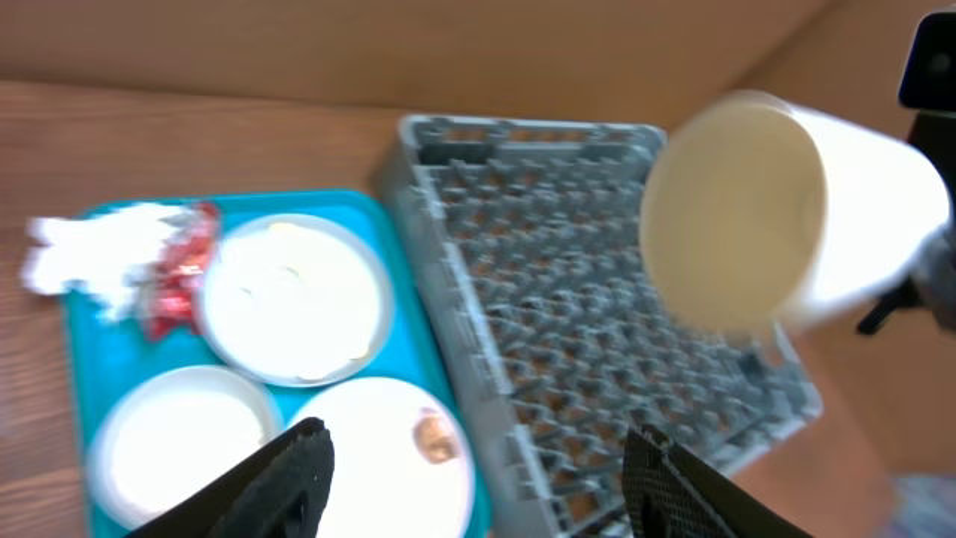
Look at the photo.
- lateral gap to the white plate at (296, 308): 18.5 centimetres to the left.
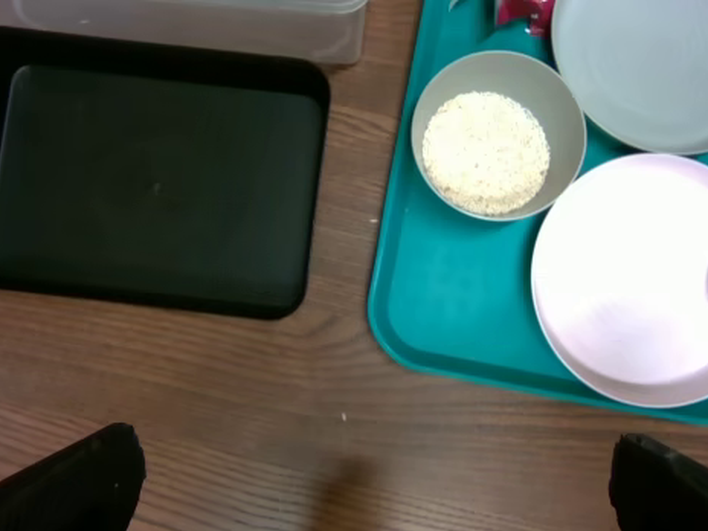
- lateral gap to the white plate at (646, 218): 20.6 centimetres to the right.
